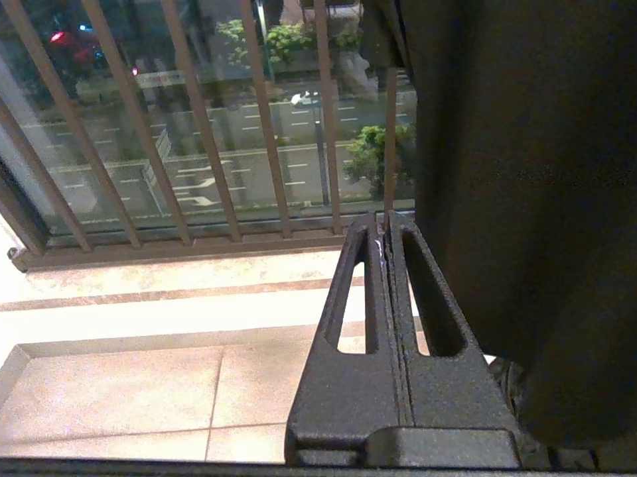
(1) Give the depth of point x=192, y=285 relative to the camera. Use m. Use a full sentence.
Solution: Looking through the camera, point x=192, y=285 is about 1.056 m away.
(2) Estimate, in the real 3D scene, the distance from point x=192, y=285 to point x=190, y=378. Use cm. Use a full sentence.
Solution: The distance separating point x=192, y=285 and point x=190, y=378 is roughly 28.6 cm.
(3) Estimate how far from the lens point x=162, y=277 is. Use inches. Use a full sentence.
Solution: The range from the camera to point x=162, y=277 is 42.5 in.
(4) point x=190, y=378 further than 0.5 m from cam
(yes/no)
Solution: yes
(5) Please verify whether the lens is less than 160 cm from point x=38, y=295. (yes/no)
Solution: yes
